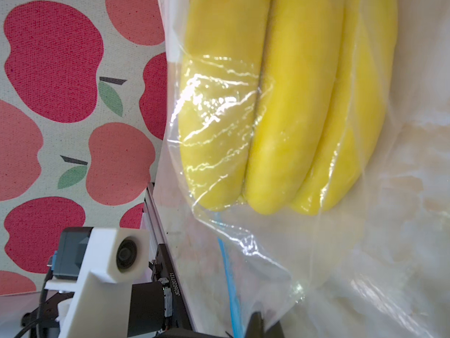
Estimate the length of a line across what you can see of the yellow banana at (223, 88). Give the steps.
Actual span ~ 3.0 cm
Opposite edges: (180, 82), (256, 93)
Span in the image = sqrt((256 - 180)**2 + (93 - 82)**2) = 77 px
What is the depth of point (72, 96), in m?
0.47
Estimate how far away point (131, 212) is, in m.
0.61
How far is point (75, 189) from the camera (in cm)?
53.3
